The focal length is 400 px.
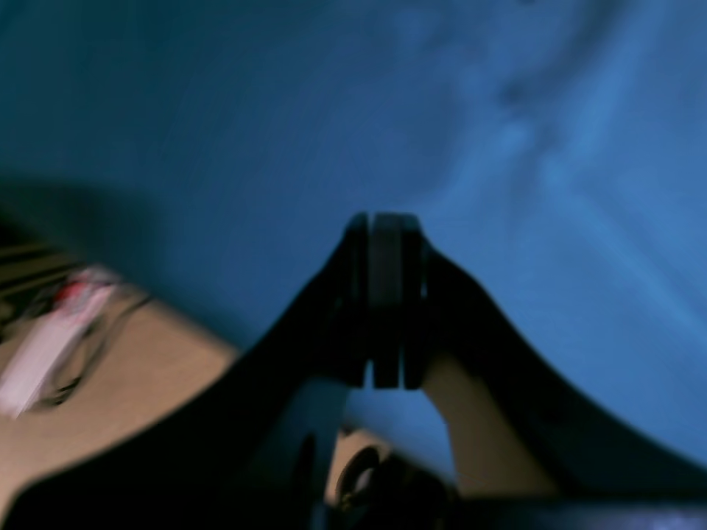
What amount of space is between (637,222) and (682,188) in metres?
0.04

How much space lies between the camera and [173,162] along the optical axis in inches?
6.72

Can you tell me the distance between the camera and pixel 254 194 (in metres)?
0.18

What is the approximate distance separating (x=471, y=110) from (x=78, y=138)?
16.6cm

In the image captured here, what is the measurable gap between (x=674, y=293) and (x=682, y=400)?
0.08 meters

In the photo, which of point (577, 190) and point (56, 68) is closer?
point (56, 68)

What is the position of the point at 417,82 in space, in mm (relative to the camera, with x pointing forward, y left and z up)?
(187, -31, 85)

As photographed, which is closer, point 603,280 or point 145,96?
point 145,96

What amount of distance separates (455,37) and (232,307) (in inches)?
6.33

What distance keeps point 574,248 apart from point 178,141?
0.20 m

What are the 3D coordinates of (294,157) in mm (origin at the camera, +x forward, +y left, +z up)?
(180, 25, 47)

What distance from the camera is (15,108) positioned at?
0.16 meters

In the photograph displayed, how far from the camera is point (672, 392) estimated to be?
0.24 meters

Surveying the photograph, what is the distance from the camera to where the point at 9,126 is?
159 mm

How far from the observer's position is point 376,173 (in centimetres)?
18.8

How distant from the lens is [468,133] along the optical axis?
0.19 m

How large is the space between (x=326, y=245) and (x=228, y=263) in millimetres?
43

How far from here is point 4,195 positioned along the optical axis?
0.532 ft

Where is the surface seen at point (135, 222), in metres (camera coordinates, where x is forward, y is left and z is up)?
(0.172, 0.087, 0.017)

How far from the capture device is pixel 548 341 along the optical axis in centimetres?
21.3
